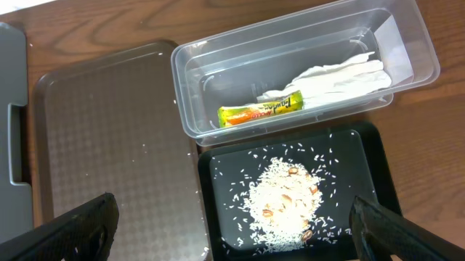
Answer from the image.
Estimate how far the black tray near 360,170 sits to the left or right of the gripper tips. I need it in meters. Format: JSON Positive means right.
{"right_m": 0.199}
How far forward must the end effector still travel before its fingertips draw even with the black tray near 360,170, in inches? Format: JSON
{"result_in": 9.1}
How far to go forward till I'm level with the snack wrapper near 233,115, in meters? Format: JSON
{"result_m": 0.276}
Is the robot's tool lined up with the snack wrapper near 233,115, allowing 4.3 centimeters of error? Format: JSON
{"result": false}
